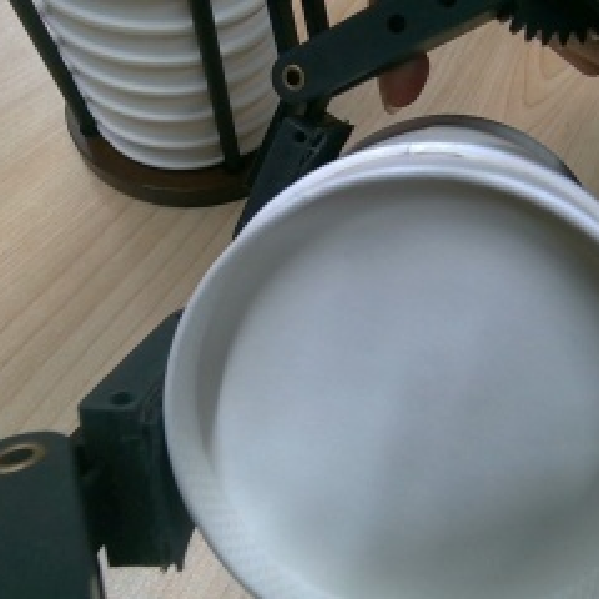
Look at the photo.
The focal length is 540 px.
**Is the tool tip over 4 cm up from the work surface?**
yes

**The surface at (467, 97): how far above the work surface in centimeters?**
Its height is 0.0 cm.

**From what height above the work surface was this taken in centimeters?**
The camera is at 19.0 cm.

